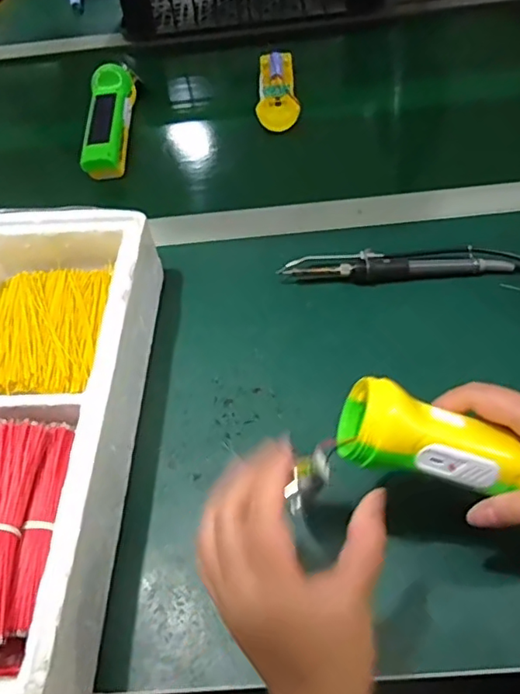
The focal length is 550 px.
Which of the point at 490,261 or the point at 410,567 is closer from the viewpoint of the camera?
the point at 410,567

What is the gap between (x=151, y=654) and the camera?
37.0 cm

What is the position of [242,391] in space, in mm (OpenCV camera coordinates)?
(-15, 38, 472)

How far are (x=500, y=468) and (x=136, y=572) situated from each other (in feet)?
0.839

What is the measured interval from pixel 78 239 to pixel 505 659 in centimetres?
46.7

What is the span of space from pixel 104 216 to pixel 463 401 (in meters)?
0.344

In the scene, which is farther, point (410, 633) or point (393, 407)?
point (410, 633)

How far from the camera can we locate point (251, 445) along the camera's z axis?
44.3 centimetres

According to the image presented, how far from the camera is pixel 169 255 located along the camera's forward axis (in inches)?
22.81

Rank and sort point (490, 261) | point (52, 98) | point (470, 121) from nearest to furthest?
point (490, 261)
point (470, 121)
point (52, 98)

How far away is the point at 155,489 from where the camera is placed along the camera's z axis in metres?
0.428

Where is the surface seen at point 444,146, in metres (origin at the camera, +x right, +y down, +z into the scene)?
(0.289, -0.314, 0.867)

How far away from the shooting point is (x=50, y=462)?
0.382 m

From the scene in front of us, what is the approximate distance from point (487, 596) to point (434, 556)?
1.58 inches

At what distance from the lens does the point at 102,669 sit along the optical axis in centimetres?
36.1

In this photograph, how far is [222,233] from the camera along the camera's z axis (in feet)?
1.976

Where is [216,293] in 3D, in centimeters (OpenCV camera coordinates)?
(-4.2, -5.1, 52.8)

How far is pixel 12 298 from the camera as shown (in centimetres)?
49.9

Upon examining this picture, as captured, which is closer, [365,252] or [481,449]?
[481,449]

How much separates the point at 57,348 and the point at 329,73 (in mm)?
679

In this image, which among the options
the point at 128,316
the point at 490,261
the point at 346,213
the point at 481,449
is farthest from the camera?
the point at 346,213

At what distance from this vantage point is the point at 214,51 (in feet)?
2.850

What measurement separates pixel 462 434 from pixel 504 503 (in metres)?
0.045
